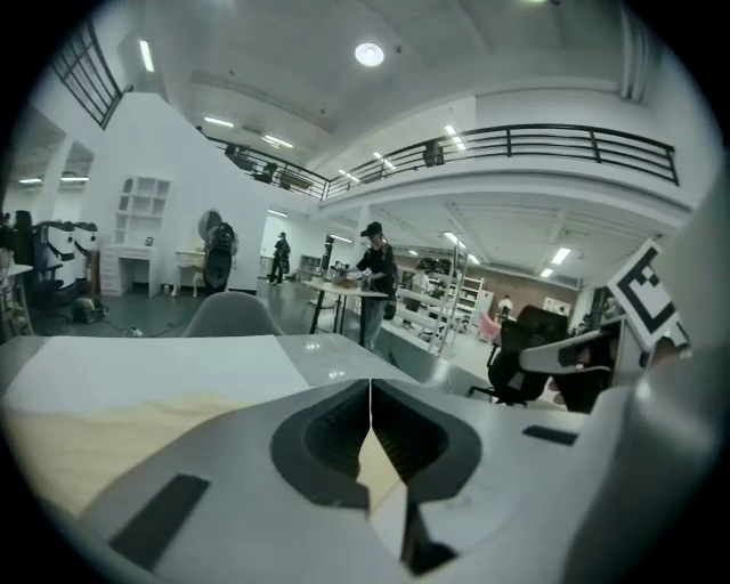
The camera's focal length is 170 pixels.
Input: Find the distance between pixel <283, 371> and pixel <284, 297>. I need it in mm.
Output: ~3708 mm
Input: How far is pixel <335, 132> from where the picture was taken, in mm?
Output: ~4945 mm
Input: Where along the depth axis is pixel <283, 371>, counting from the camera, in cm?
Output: ~36 cm
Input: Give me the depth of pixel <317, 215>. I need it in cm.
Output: ~528 cm
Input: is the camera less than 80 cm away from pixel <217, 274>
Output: No
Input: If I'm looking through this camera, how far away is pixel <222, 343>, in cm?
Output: ~38 cm
